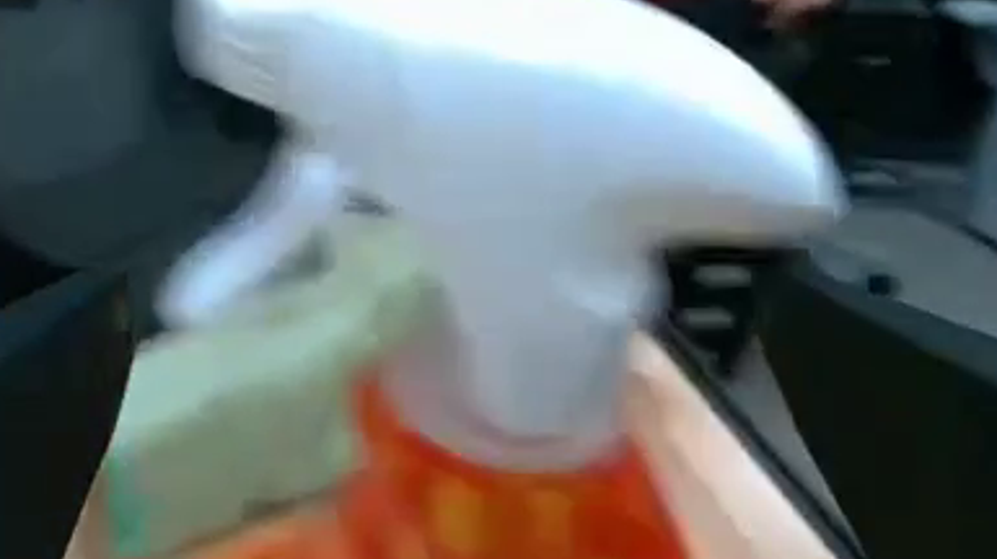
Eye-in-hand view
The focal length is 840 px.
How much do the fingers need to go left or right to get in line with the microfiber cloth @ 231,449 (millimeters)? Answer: 70 millimetres left.
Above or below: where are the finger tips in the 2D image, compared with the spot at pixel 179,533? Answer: Above.
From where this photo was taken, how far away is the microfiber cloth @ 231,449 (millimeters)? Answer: ~323 millimetres.
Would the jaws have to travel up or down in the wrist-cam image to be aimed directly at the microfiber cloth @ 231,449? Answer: Down.
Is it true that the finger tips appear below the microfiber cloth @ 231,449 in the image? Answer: No.
